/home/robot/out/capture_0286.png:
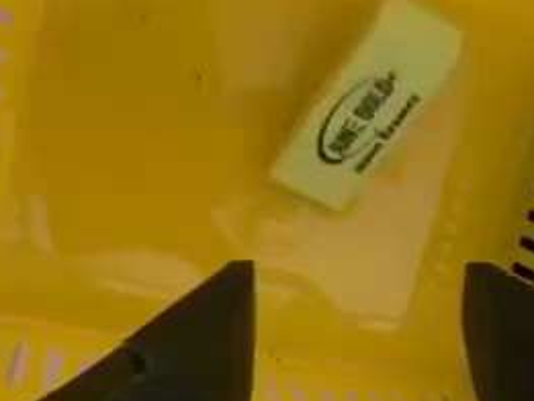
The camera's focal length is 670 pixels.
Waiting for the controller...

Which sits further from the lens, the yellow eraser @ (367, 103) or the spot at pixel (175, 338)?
yellow eraser @ (367, 103)
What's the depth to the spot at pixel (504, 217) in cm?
17
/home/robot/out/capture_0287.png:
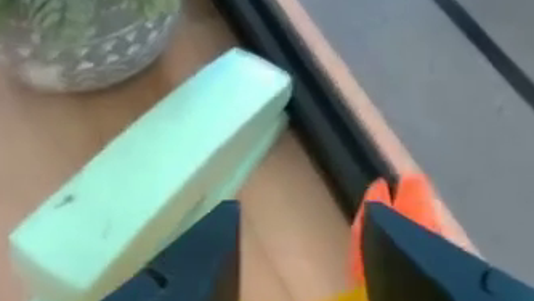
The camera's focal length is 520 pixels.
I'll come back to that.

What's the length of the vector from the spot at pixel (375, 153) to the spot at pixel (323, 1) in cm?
140
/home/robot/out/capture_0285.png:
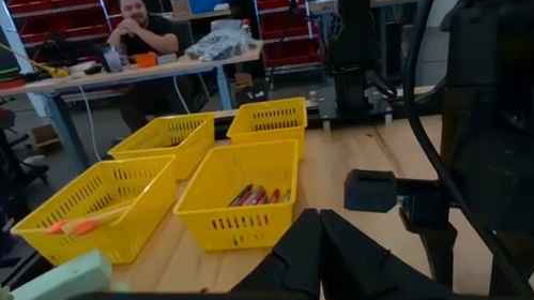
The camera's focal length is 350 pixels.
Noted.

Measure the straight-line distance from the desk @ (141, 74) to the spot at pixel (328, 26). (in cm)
173
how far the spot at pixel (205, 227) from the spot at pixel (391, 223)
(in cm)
18
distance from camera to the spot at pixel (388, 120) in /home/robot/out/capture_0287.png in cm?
129
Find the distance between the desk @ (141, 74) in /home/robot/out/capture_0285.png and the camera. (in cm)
205
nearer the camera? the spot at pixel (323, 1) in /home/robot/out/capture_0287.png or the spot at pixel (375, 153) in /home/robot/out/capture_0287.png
spot at pixel (375, 153) in /home/robot/out/capture_0287.png
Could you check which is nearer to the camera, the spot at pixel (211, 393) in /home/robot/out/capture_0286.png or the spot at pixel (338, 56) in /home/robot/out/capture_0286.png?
spot at pixel (211, 393) in /home/robot/out/capture_0286.png
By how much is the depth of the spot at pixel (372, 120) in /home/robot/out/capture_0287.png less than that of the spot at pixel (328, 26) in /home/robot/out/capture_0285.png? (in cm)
32
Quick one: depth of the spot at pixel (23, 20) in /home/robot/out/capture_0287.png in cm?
17
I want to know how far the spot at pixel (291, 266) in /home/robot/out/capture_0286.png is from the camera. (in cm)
16
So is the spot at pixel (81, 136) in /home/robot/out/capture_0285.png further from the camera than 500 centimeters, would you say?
No
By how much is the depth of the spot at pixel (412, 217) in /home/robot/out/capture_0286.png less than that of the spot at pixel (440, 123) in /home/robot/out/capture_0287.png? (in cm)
114
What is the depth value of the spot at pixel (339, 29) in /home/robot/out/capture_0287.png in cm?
146
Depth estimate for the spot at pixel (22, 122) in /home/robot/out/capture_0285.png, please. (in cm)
345
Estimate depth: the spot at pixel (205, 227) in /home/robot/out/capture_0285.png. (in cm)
33
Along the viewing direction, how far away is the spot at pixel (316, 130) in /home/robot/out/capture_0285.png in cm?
61
